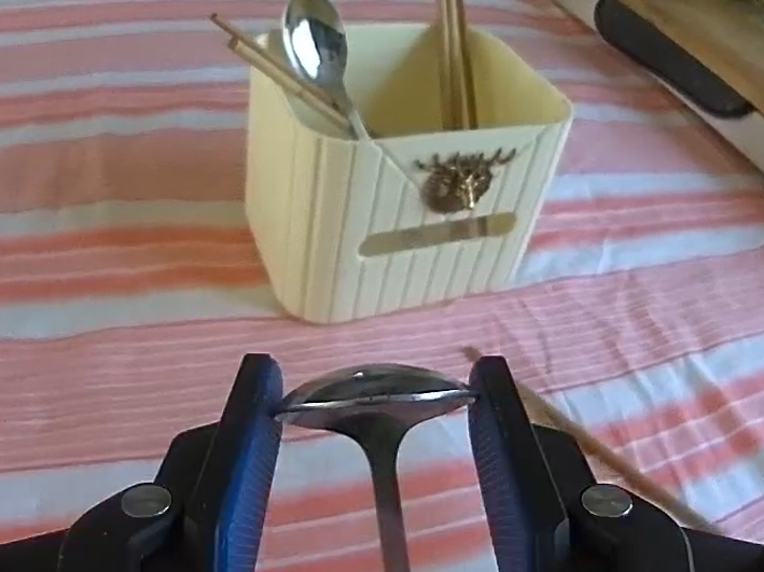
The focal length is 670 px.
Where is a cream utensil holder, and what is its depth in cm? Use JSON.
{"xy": [355, 228], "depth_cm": 33.5}
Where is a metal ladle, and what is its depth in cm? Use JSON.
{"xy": [373, 404], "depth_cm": 11.6}
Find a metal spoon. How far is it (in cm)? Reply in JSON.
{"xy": [313, 35], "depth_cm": 38.3}
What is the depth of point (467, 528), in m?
0.285
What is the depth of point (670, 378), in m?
0.376
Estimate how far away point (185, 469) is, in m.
0.084
